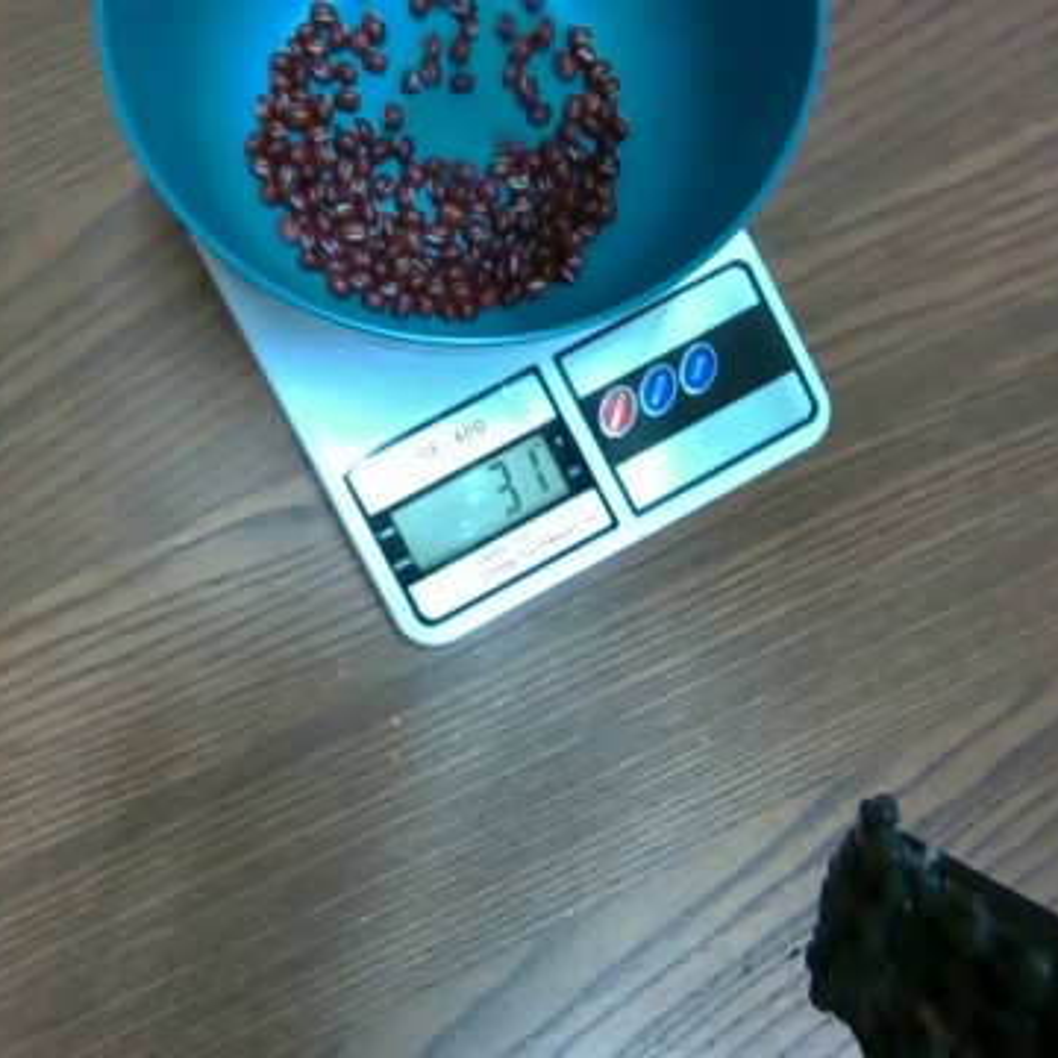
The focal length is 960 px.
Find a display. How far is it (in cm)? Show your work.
Pixel: (492, 498)
Endpoints: (407, 542), (557, 462)
Size in the image = √((557 − 407)² + (542 − 462)²) = 170 px
Actual size ≈ 5.2 cm
Depth = focal length × actual size ÷ size in the image = 960 × 5.2 ÷ 170 = 29.4 cm
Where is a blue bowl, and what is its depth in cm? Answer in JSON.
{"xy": [715, 57], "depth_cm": 25.7}
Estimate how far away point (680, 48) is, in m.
0.269
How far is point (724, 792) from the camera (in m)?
0.301
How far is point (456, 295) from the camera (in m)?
0.270
